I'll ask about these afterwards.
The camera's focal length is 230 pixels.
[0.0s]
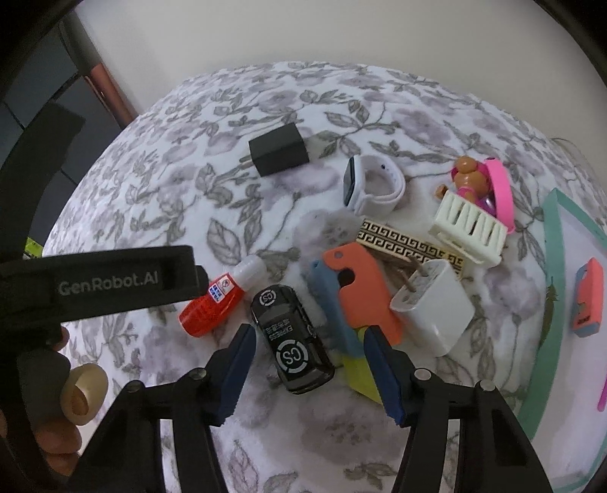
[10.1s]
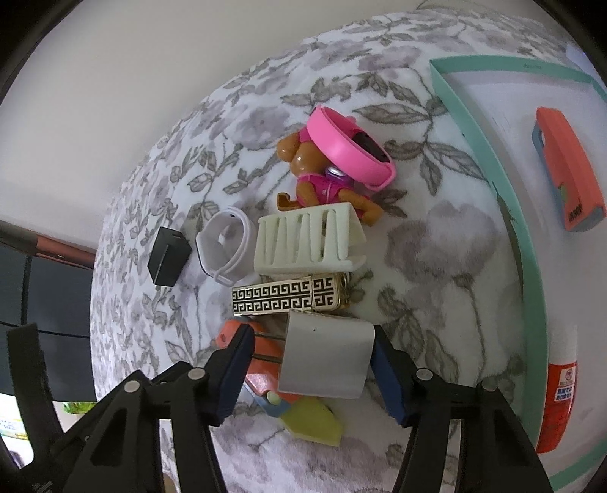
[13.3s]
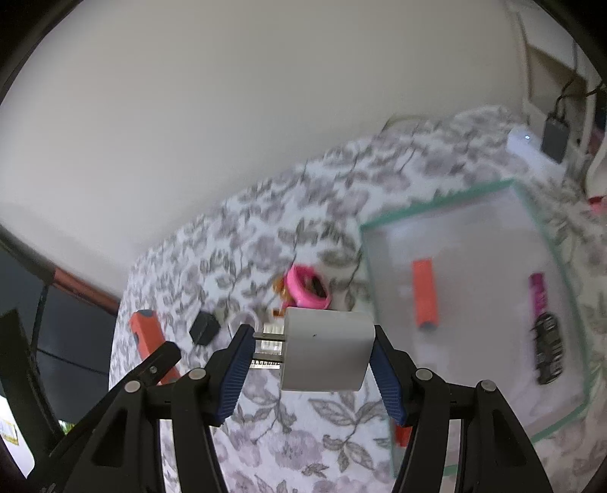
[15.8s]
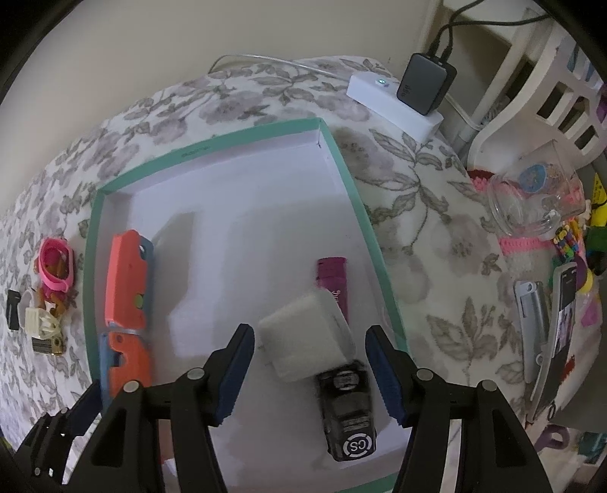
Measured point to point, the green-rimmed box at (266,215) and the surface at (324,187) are 5.3 cm apart.
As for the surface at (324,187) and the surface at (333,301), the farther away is the surface at (324,187).
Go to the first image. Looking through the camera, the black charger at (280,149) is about 19.0 cm away.
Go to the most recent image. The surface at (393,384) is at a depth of 6.9 cm.
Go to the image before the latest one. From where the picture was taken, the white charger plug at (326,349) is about 10.0 cm away.
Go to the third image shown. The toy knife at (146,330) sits 15.1 cm from the camera.
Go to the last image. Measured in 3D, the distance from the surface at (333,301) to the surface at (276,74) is 31.6 cm.
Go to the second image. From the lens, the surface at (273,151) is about 18.8 cm away.
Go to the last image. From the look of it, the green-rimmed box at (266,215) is 17.5 cm from the camera.
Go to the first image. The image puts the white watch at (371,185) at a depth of 18.8 cm.
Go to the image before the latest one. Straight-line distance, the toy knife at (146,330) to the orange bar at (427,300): 24.3 cm.
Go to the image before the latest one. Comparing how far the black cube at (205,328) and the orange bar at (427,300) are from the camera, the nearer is the orange bar.
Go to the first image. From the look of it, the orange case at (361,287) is 13.5 cm from the camera.
